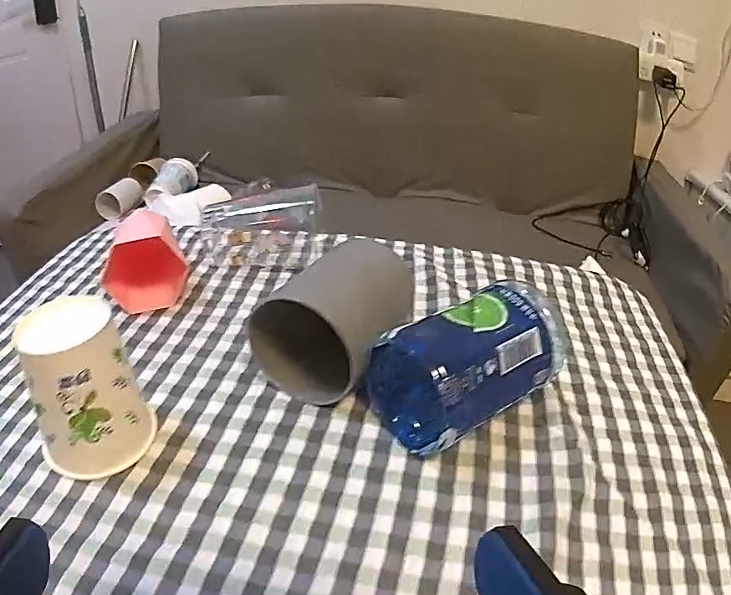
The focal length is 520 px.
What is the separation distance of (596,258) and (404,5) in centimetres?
68.9

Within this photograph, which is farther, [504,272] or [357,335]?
[504,272]

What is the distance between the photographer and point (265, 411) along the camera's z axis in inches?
11.51

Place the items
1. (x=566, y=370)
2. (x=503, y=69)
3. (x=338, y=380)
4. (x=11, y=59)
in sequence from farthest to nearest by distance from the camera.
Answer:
(x=11, y=59) → (x=503, y=69) → (x=566, y=370) → (x=338, y=380)

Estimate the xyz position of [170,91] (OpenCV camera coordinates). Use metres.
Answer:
(-0.464, -0.538, 1.171)

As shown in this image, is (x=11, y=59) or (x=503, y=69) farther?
(x=11, y=59)

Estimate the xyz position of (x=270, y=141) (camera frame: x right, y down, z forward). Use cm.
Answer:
(-21.2, -37.5, 118.1)

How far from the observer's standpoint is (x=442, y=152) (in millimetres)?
1135

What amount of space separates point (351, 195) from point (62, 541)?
3.405 ft

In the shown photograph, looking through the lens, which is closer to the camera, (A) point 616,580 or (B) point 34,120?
(A) point 616,580

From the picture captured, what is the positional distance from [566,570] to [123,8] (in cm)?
152.0

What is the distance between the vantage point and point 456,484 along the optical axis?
25.6 cm

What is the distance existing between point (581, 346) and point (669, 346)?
0.094 meters

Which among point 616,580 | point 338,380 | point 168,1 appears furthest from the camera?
point 168,1

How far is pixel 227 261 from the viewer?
16.71 inches

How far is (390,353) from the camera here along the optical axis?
0.261m

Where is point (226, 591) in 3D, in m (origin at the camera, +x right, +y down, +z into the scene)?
(-0.057, 0.127, 0.191)

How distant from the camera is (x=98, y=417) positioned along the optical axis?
225 millimetres

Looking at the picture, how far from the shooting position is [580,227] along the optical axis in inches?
43.22

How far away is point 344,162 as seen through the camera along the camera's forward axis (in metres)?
1.176

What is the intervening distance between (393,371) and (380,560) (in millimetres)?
95

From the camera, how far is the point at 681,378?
0.347 m

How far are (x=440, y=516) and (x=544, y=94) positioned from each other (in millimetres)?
1061
